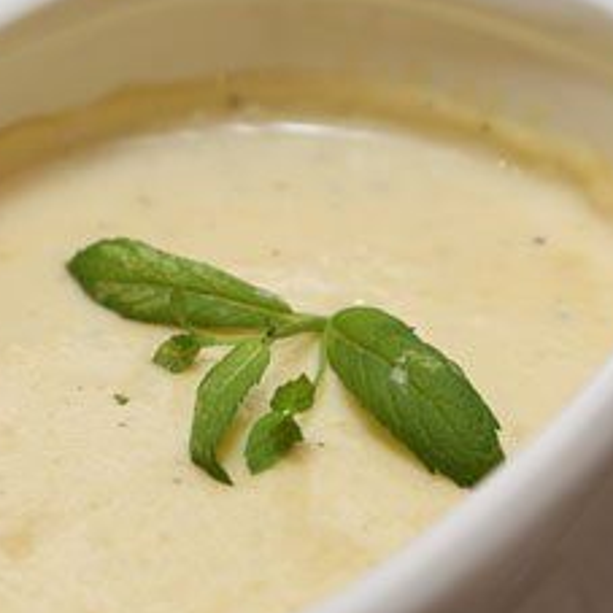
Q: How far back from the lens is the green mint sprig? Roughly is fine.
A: 378 mm.
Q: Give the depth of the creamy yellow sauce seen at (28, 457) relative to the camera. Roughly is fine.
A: 371 mm.
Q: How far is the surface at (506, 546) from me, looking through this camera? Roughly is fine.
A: 326 mm.
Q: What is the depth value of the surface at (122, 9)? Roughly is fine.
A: 404 mm.
